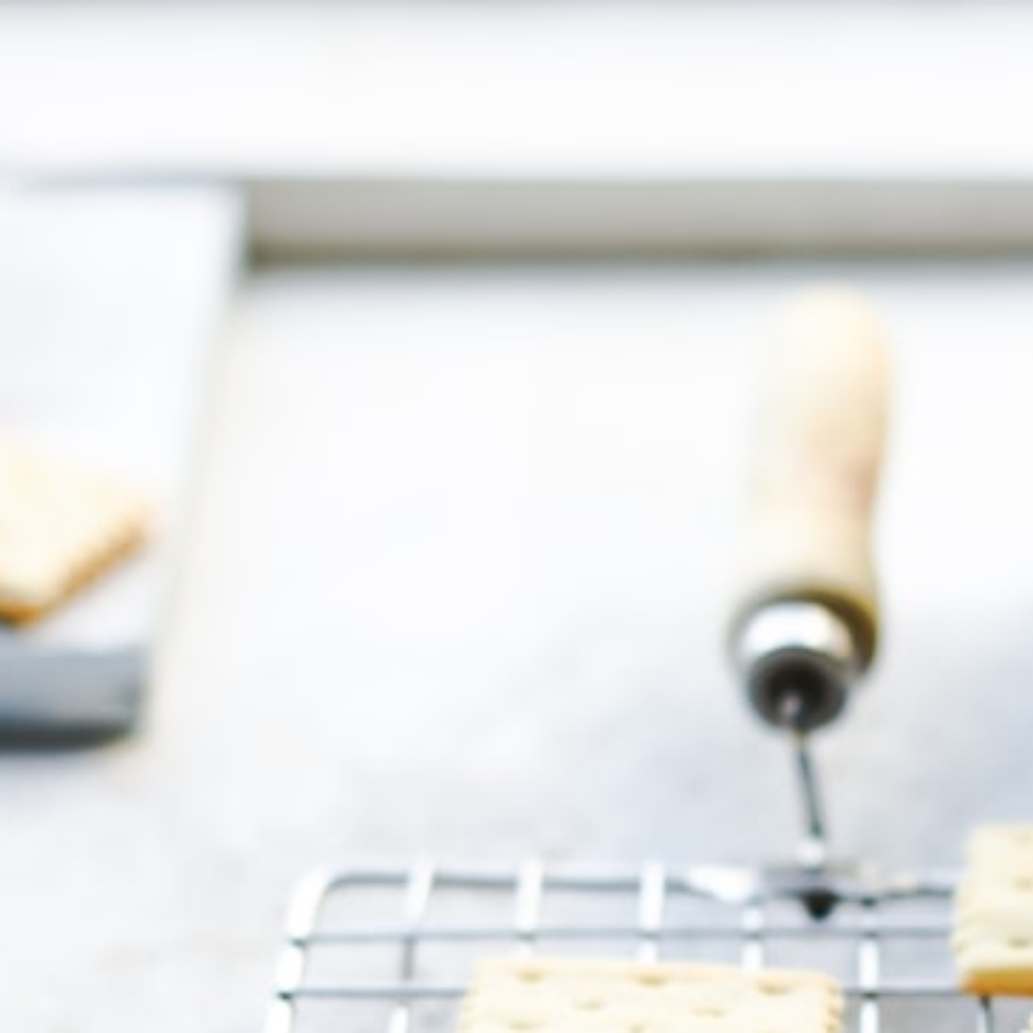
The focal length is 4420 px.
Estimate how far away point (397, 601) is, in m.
0.84
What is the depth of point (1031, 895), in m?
0.71
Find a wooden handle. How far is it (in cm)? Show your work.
Pixel: (819, 465)
Endpoints: (830, 284), (856, 666)
Apparent size = √((856 - 830)² + (666 - 284)²) = 383 px
True size ≈ 6.4 cm
Distance = focal length · true size / apparent size = 4420 · 6.4 / 383 = 73.9 cm
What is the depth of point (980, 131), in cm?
95.8
